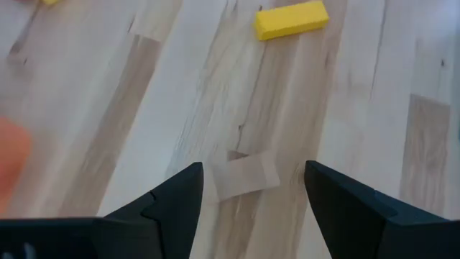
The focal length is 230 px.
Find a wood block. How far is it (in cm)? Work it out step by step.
Position in the image: (248, 175)
Opposite edges: (241, 158), (250, 191)
Size in the image = √((250 − 241)² + (191 − 158)²) = 34 px
Real size ≈ 3.1 cm
Depth = focal length × real size / size in the image = 230 × 3.1 / 34 = 21.0 cm
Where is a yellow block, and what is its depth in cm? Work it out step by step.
Position in the image: (290, 20)
Opposite edges: (255, 26), (326, 12)
Size in the image = √((326 − 255)² + (26 − 12)²) = 72 px
Real size ≈ 7.7 cm
Depth = focal length × real size / size in the image = 230 × 7.7 / 72 = 24.6 cm
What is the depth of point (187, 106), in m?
0.222
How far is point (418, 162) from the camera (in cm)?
23.3
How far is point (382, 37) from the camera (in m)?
0.262
